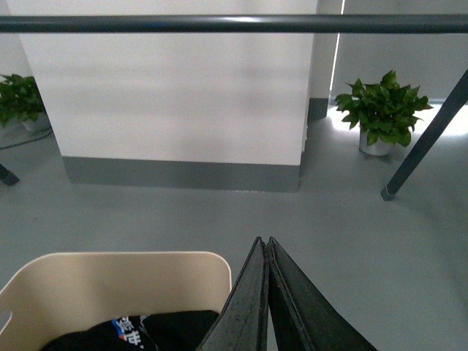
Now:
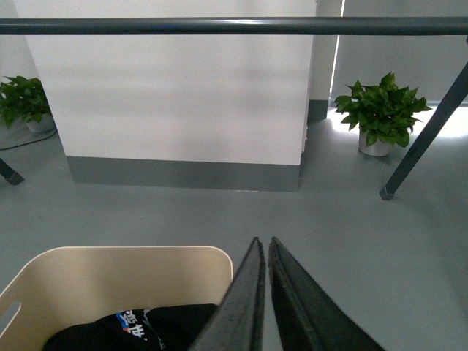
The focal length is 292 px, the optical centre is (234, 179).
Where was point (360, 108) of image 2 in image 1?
[360, 107]
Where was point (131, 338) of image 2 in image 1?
[127, 345]
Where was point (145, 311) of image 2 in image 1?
[142, 317]
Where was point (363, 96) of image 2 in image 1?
[364, 95]
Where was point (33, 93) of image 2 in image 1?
[29, 91]
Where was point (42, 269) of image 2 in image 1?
[35, 276]
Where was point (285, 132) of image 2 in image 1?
[285, 132]
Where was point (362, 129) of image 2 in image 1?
[363, 128]
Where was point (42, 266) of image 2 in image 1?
[36, 272]
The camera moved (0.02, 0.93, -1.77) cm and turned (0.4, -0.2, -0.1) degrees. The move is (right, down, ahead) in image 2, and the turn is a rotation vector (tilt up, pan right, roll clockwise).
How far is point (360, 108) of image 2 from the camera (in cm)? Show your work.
Match in image 1: (360, 107)
Lens distortion: small
Corrected for the turn = (360, 107) rotated by (-0.4, 0.2, 0.1) degrees = (361, 109)
Disparity in x = 361 - 360 = 1 px, too small to triangulate
Depth ≈ 127.1 cm
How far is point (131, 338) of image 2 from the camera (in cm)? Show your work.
Match in image 1: (127, 345)
Lens distortion: small
Corrected for the turn = (127, 345) rotated by (-0.4, 0.2, 0.1) degrees = (127, 347)
Disparity in y = 347 - 338 = 9 px, too small to triangulate
Depth ≈ 56.7 cm
